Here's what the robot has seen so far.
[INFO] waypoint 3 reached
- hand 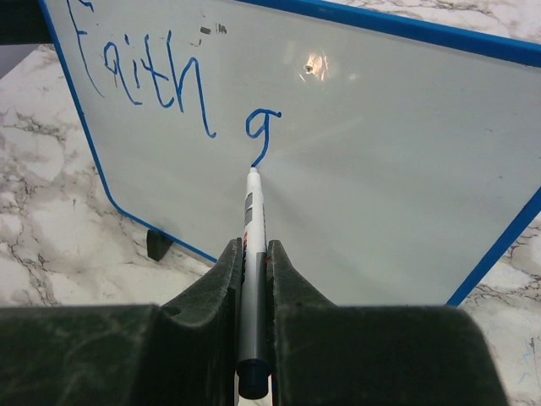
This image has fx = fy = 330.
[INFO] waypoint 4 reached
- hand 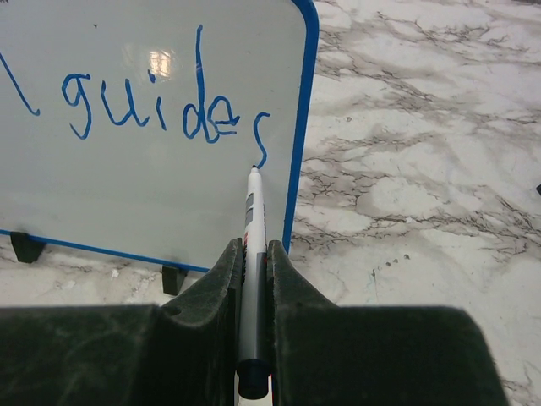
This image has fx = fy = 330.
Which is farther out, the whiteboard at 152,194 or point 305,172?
I think point 305,172.
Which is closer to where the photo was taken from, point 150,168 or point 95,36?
Looks like point 95,36.
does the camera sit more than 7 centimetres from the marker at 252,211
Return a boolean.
true
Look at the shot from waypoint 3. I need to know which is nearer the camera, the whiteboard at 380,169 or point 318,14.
Point 318,14, I think.
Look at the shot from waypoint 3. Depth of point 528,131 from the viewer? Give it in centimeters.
12.7 centimetres or so.
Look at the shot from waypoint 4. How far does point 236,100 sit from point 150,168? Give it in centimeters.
I get 8.0 centimetres.
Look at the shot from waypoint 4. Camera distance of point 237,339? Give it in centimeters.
9.9 centimetres or so.
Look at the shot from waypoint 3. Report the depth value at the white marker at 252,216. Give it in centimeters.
Estimated at 15.5 centimetres.
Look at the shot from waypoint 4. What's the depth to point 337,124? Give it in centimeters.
The depth is 36.9 centimetres.
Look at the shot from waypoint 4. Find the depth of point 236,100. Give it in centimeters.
Looks like 17.0 centimetres.
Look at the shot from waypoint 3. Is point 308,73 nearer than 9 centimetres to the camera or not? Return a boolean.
false
